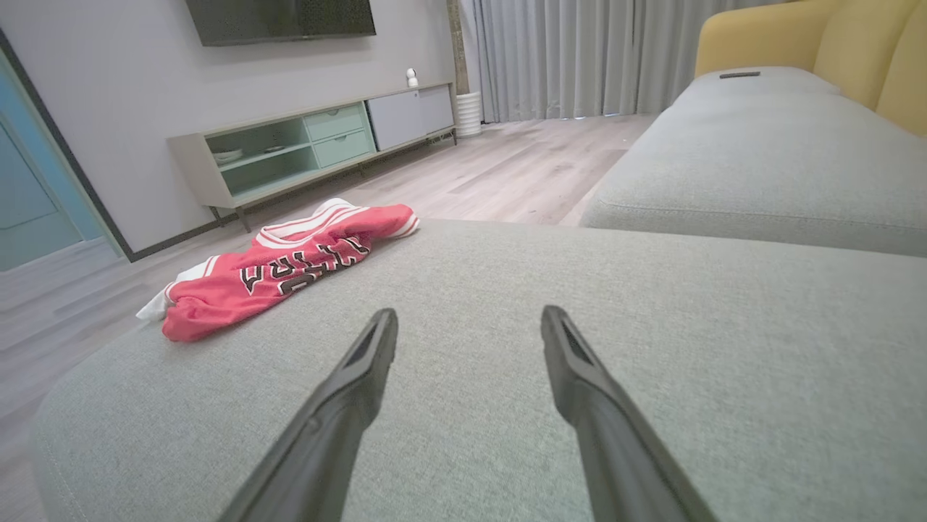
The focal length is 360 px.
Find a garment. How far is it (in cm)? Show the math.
Pixel: (236, 283)
Edge pixels: (164, 319), (385, 206)
Size in pixels = √((385 − 164)² + (319 − 206)²) = 248 px
Actual size ≈ 27.0 cm
Distance from the camera = focal length × actual size / size in pixels = 360 × 27.0 / 248 = 39.2 cm
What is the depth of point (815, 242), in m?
0.44
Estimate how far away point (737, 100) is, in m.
1.02
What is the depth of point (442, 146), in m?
3.24
